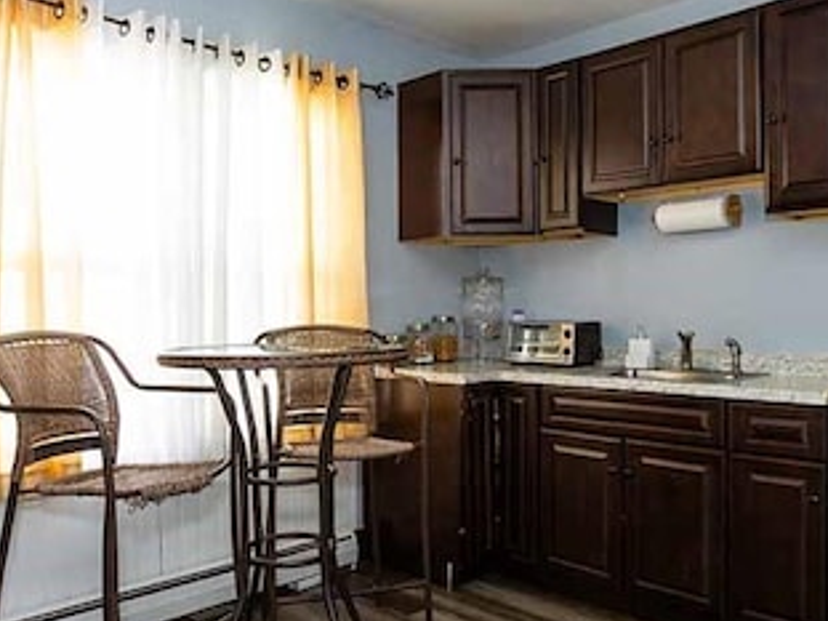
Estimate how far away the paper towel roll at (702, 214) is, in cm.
327.0
